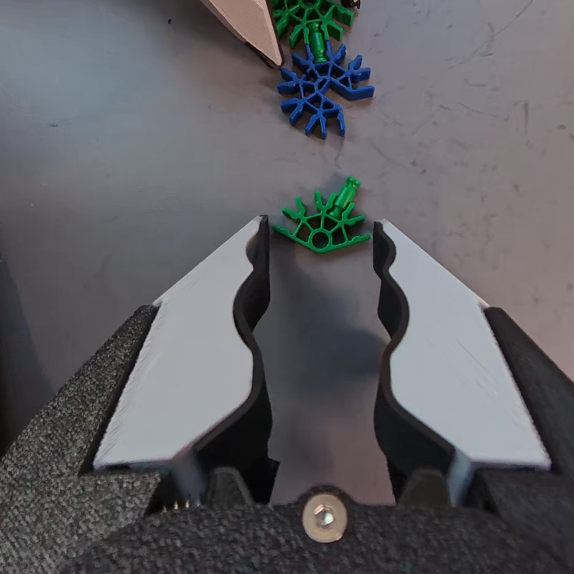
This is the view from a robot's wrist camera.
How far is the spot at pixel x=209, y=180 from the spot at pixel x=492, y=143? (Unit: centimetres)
11.5
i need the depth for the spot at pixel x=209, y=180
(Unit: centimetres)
16.0
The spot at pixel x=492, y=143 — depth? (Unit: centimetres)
14.7
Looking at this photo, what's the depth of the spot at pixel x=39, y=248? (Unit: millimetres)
166
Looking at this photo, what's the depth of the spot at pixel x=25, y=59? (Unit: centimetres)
16.9
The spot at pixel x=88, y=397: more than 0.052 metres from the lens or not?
Yep
